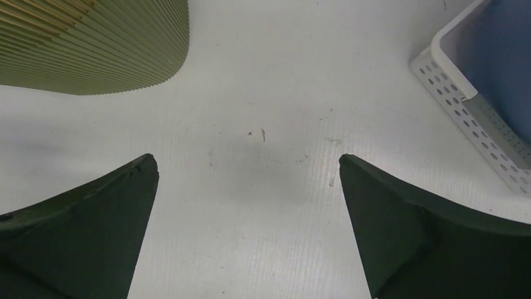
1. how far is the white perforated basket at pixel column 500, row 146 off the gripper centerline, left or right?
23.3cm right
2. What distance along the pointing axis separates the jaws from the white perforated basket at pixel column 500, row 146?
about 8.9cm
